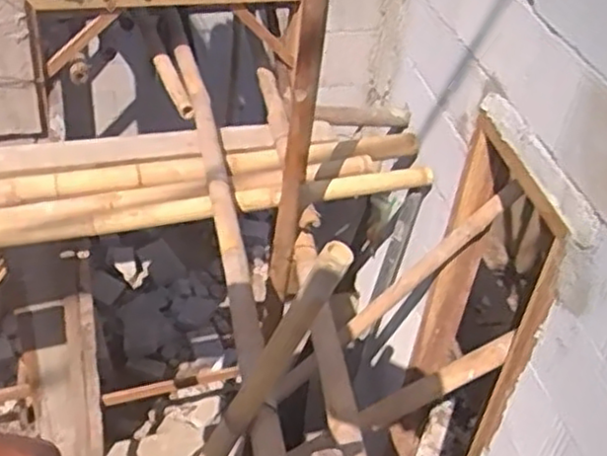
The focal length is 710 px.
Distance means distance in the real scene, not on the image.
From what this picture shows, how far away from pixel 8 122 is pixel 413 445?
5.208 ft

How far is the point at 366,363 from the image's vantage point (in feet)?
8.12

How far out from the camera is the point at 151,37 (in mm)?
2433

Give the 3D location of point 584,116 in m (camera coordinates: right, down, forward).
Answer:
(0.491, -0.194, 1.241)

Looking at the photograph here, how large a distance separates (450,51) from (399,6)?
351mm

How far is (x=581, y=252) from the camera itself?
1.24 metres

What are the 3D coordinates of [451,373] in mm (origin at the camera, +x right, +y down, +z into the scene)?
(319, 314, 1539)

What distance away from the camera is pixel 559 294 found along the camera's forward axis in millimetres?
1318

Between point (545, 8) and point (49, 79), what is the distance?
136.5 centimetres

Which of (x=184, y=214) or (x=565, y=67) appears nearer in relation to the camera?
(x=565, y=67)

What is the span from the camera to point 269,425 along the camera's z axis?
1.24m

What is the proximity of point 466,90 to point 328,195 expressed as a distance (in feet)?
1.42

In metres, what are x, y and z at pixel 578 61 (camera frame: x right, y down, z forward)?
(0.484, -0.293, 1.249)

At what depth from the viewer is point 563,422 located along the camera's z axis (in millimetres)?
1340

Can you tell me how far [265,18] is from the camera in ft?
7.06

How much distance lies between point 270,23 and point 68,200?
2.791ft

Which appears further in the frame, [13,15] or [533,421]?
[13,15]

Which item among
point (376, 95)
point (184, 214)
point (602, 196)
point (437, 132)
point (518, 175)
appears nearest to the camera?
point (602, 196)

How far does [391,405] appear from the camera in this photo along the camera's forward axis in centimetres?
160.1

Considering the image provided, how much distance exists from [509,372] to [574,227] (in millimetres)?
398

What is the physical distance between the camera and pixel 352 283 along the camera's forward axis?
2.63 meters

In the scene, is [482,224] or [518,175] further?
[482,224]

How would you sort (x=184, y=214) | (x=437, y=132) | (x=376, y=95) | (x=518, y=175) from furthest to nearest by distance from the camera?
(x=376, y=95) → (x=437, y=132) → (x=184, y=214) → (x=518, y=175)
